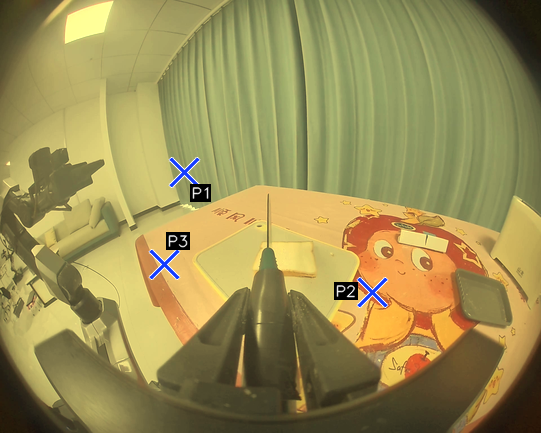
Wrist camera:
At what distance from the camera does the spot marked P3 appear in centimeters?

25

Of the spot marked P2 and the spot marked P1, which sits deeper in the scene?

spot marked P1

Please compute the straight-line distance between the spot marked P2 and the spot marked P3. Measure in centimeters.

37

